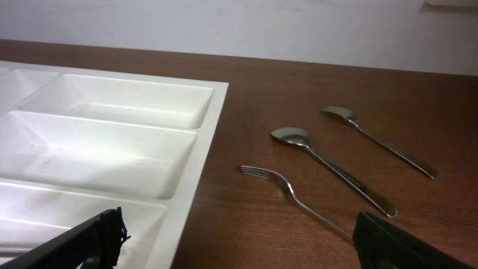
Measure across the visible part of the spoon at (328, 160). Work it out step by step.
Real size ≈ 17.7 cm
Edge pixels: (281, 128), (396, 207)
Apparent size = √((396 - 281)² + (207 - 128)²) = 140 px
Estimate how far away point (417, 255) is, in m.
0.062
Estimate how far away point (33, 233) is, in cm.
23.8
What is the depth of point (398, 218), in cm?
26.8
